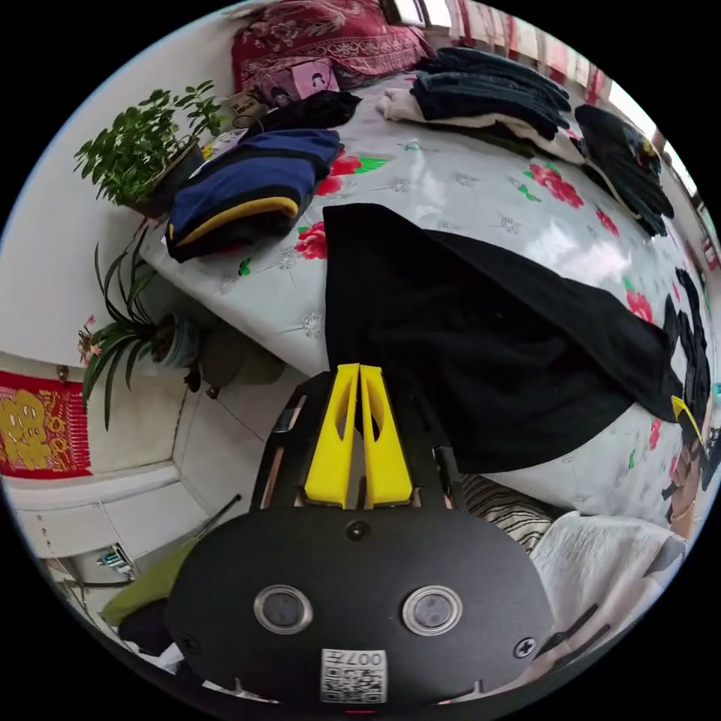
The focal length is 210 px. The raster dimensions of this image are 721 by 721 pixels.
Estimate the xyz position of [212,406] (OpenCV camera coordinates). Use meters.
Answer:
(-1.193, 0.307, 1.371)

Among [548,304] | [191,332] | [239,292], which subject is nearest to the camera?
[548,304]

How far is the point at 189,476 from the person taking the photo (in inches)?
54.55

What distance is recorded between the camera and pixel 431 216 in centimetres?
28.2

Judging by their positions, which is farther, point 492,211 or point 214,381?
point 214,381

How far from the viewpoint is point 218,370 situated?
88.3cm

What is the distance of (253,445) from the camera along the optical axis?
50.38 inches

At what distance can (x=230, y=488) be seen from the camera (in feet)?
4.229

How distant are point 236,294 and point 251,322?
0.068 meters

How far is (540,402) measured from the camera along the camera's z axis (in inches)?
8.51

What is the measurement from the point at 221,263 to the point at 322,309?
270 millimetres

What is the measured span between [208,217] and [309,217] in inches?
7.07

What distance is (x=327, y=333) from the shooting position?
27.2cm

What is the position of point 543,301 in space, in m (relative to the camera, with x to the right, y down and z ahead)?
(0.248, -0.091, 0.223)

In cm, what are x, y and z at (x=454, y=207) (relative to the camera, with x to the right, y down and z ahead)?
(15.0, -27.0, 27.8)

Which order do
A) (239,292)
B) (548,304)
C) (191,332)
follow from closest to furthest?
(548,304), (239,292), (191,332)

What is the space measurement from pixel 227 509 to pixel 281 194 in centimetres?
189.8

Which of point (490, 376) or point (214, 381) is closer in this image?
point (490, 376)

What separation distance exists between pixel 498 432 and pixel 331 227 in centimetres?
38.0

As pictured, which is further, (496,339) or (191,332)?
(191,332)

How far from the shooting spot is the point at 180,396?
1.455 m

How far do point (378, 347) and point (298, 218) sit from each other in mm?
282

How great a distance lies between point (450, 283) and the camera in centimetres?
25.2
